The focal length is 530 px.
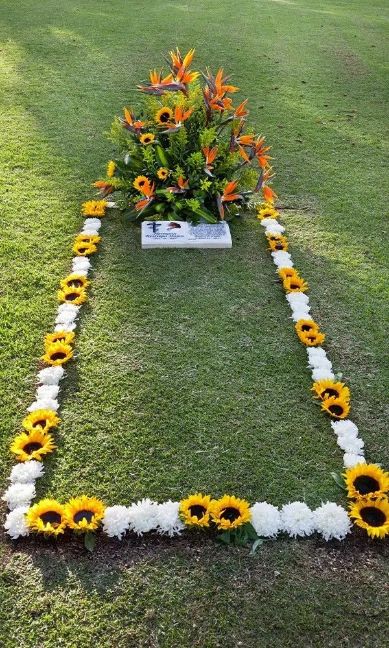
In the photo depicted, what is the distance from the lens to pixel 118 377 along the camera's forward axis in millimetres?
2500

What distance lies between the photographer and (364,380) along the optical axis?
258 centimetres

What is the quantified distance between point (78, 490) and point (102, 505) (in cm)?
15

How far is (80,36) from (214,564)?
25.4 ft

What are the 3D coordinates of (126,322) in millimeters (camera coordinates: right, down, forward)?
(-361, -10, 2838)

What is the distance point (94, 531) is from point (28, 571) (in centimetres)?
25

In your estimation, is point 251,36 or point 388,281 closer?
point 388,281

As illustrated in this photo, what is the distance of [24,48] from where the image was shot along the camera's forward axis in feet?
22.8

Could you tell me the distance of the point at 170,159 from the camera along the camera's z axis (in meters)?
3.62

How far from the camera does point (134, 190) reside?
144 inches

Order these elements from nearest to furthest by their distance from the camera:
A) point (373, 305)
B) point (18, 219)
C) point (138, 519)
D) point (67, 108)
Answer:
point (138, 519) → point (373, 305) → point (18, 219) → point (67, 108)

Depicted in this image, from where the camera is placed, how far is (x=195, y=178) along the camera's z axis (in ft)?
11.7

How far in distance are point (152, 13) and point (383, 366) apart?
28.0ft

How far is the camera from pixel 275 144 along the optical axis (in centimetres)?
494

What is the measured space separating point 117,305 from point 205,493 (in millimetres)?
1274

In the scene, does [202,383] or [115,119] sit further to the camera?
[115,119]

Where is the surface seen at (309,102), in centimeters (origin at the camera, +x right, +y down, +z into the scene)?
(128, -247, 594)

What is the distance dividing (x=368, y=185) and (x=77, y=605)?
12.4ft

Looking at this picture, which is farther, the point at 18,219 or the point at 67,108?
the point at 67,108

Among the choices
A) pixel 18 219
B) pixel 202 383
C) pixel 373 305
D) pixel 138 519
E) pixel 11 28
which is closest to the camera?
pixel 138 519

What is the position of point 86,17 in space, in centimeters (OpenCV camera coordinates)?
(-170, -482, 840)

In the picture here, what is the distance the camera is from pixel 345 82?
6.65 meters

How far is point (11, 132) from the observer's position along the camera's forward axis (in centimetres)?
480
